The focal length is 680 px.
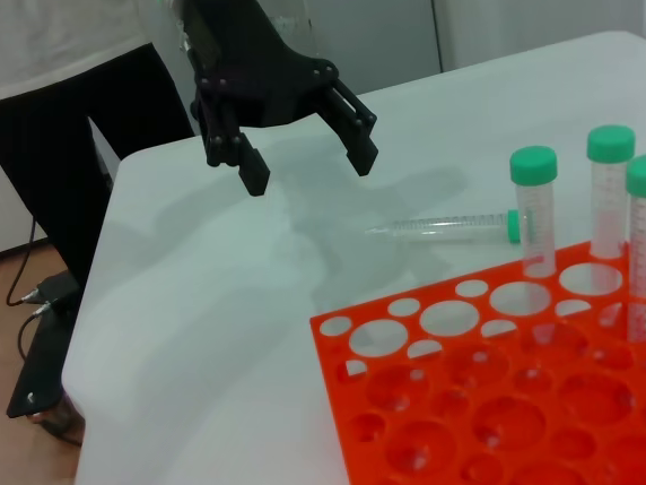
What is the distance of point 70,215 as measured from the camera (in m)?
1.390

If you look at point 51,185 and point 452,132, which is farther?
point 51,185

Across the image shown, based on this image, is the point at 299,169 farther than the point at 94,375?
Yes

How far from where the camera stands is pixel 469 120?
68.2cm

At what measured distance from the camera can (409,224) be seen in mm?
535

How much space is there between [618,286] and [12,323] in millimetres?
1968

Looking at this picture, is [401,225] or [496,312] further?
[401,225]

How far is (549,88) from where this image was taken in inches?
28.00

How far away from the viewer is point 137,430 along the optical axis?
40.1 cm

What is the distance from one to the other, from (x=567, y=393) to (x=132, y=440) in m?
0.241

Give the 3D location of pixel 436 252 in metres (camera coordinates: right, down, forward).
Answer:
(0.083, 0.007, 0.497)

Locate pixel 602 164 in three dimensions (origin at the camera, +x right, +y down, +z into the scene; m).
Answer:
(0.130, -0.036, 0.316)

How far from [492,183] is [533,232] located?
24.5 cm

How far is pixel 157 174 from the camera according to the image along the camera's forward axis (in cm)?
70.8

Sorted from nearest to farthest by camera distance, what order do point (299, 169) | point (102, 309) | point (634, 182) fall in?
point (634, 182) → point (102, 309) → point (299, 169)

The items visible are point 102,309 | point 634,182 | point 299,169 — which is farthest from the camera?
point 299,169

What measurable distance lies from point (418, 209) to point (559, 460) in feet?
1.044

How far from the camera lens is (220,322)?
47.4cm

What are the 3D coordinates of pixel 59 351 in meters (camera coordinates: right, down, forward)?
(-0.621, 0.256, 1.648)

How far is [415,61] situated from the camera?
2104 mm

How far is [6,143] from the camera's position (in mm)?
1258

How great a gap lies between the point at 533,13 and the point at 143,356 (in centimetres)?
96.1

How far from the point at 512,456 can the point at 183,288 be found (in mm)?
316
